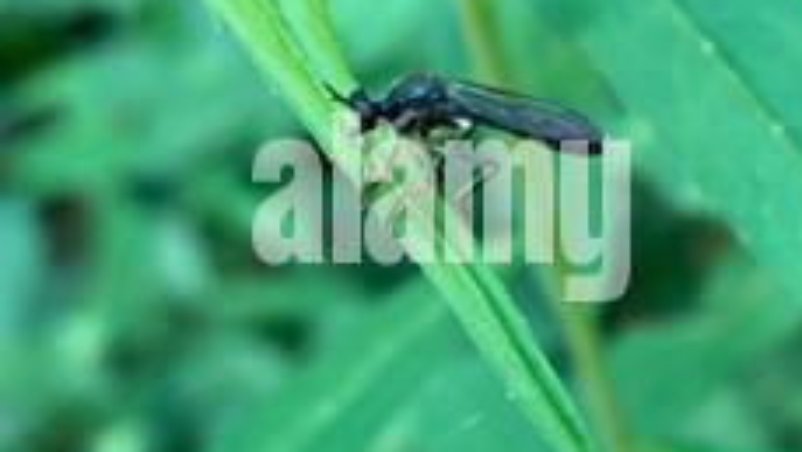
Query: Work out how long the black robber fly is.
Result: 0.5 inches
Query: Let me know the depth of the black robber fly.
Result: 7.2 inches
